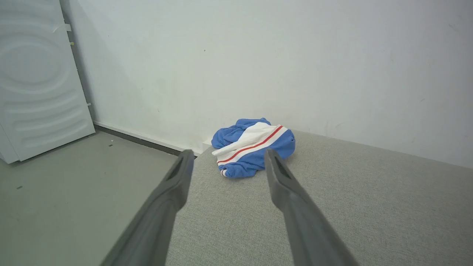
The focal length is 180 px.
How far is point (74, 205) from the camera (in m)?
0.75
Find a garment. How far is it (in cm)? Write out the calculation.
Pixel: (244, 140)
Endpoints: (217, 162), (286, 127)
Span in pixels = sqrt((286 - 217)^2 + (162 - 127)^2) = 77 px
True span: about 15.4 cm
Depth = focal length * true span / span in pixels = 180 * 15.4 / 77 = 36.0 cm
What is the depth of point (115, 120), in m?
1.20
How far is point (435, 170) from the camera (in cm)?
36.2
